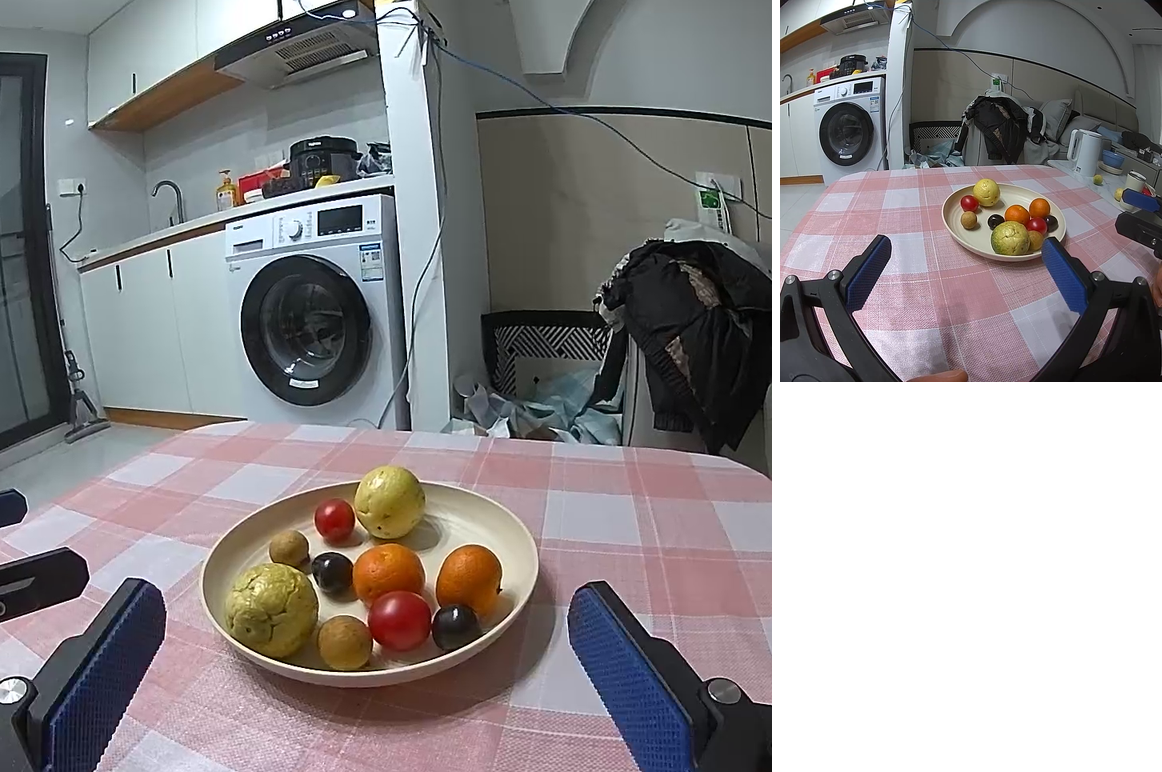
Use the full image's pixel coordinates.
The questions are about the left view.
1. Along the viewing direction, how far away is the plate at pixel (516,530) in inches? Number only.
11.3
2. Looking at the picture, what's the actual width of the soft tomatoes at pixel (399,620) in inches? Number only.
1.2
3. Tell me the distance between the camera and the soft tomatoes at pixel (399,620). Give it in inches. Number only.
8.7
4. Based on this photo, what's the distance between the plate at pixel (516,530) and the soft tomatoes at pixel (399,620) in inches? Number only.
4.2
